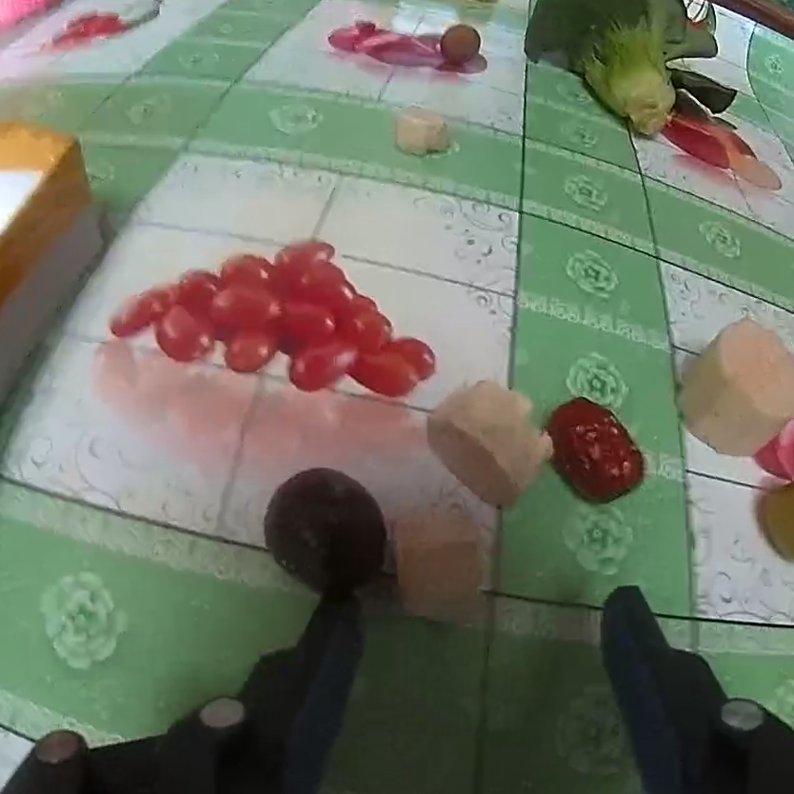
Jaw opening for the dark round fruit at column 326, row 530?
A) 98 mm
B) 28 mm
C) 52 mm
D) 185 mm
B
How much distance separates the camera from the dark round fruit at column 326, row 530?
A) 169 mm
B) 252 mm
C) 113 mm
C
